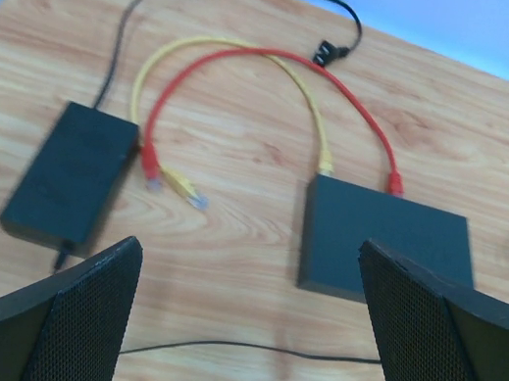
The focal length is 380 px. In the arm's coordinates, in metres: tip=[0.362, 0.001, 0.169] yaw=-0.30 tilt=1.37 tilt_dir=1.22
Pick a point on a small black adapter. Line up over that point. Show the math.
Small black adapter: pixel (57, 209)
Spot straight below the gripper: (197, 323)
Gap right in the image ~ -0.104 m
Gap up in the image ~ 0.061 m
Image right, in the arm's axes = (cos(yaw), sin(yaw)) = (cos(-0.30), sin(-0.30)) = (0.955, -0.296)
Image up, in the arm's axes = (-sin(yaw), cos(yaw)) = (0.296, 0.955)
Move = gap right * image right + gap up * image up = -0.104 * (0.955, -0.296) + 0.061 * (0.296, 0.955) = (-0.081, 0.089) m
Target = tip + move = (0.362, 0.001) + (-0.081, 0.089) = (0.281, 0.090) m
Distance to move = sqrt((-0.081)**2 + 0.089**2) = 0.120 m
Lined up before moving (within 0.02 m)? 0.120 >= 0.02, so no
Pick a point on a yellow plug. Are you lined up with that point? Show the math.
Yellow plug: pixel (175, 179)
Spot straight below the gripper: (197, 323)
Gap right in the image ~ -0.029 m
Gap up in the image ~ 0.111 m
Image right, in the arm's axes = (cos(yaw), sin(yaw)) = (cos(-0.30), sin(-0.30)) = (0.955, -0.296)
Image up, in the arm's axes = (-sin(yaw), cos(yaw)) = (0.296, 0.955)
Move = gap right * image right + gap up * image up = -0.029 * (0.955, -0.296) + 0.111 * (0.296, 0.955) = (0.005, 0.115) m
Target = tip + move = (0.362, 0.001) + (0.005, 0.115) = (0.367, 0.116) m
Distance to move = sqrt(0.005**2 + 0.115**2) = 0.115 m
Lined up (within 0.02 m)? 0.115 >= 0.02, so no
